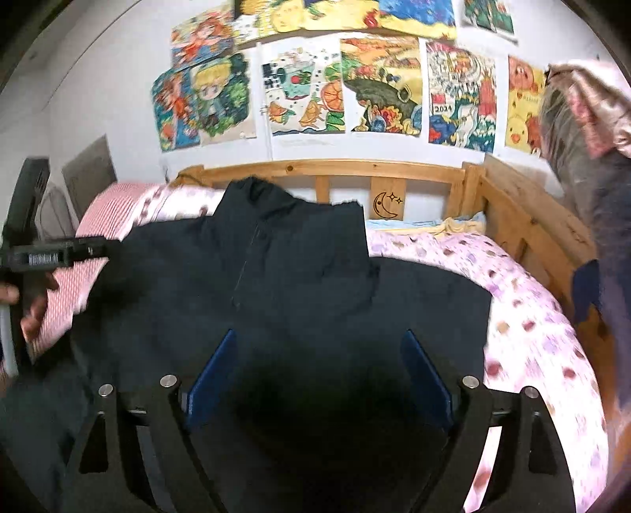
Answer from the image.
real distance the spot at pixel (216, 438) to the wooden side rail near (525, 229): 64.1 cm
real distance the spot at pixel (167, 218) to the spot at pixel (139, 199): 9.7 cm
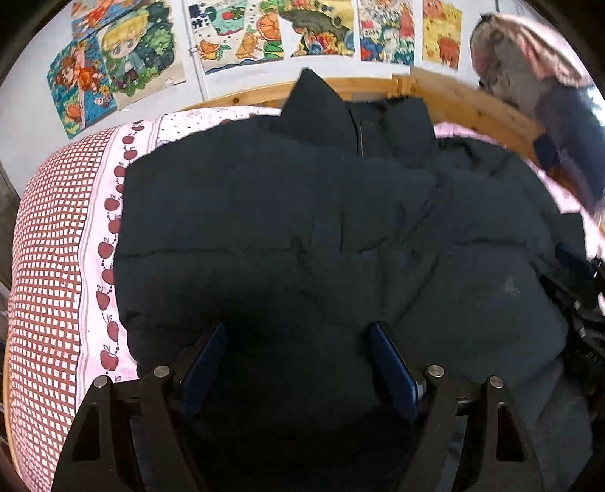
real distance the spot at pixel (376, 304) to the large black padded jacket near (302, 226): 6.2 cm
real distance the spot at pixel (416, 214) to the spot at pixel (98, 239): 27.0 cm
